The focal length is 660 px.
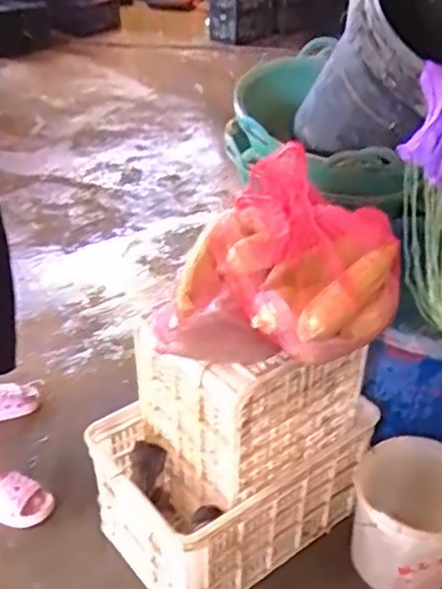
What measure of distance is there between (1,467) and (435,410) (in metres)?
1.022

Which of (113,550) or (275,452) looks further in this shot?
(113,550)

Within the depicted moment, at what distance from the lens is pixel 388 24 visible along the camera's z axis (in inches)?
52.64

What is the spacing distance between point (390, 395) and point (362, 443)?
4.67 inches

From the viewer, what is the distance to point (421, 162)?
1.309 meters

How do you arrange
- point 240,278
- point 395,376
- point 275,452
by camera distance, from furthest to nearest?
point 395,376, point 275,452, point 240,278

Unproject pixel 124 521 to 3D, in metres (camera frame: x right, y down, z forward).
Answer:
(-0.201, 0.471, 1.354)

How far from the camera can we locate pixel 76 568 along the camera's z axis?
136.4 centimetres

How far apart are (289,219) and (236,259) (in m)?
0.109

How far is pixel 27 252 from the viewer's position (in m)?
2.506

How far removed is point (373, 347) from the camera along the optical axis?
135.0 centimetres

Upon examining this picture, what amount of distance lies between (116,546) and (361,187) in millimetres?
944

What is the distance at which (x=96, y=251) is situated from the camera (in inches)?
105.18

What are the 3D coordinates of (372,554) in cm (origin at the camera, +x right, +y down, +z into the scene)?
(29.8, 51.2, 126.5)

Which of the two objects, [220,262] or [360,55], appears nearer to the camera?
[220,262]

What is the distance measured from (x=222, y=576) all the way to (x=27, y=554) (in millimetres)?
442

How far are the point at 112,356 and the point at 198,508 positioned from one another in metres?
0.793

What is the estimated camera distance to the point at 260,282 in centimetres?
109.0

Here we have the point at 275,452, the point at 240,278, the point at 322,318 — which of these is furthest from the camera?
the point at 275,452

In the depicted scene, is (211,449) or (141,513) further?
(141,513)

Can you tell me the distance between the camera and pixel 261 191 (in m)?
1.218

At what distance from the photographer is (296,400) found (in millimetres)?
1182

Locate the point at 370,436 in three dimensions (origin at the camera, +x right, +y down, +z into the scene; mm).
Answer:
(310, 294, 1341)
